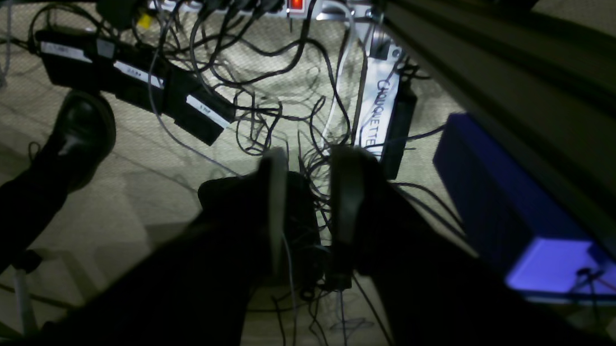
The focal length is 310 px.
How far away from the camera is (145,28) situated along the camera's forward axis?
0.561 m

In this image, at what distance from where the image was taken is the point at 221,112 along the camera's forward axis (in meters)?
0.648

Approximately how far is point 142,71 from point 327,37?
1.181 feet

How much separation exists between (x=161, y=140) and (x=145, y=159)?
7.5 cm

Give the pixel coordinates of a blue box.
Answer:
(492,206)

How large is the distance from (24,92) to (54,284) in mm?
725

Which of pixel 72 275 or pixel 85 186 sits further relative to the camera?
pixel 72 275

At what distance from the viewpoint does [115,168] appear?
0.763 metres

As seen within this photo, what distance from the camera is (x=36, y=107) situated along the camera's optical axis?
2.143 ft

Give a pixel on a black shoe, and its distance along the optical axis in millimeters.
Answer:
(80, 134), 664 millimeters

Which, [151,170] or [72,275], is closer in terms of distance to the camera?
[151,170]

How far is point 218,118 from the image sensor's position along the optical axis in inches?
25.65

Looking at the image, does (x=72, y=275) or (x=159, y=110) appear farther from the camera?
(x=72, y=275)

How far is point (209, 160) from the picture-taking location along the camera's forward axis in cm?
73.8

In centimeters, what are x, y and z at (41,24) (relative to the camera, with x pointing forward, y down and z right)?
(56.4, -26.5, -47.6)

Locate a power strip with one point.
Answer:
(297, 0)

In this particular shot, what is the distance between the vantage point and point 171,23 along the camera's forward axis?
56.0 cm

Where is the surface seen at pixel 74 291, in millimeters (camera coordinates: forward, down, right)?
(1047, 412, -804)

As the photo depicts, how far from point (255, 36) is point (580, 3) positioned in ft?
1.933

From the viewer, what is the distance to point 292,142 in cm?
70.3
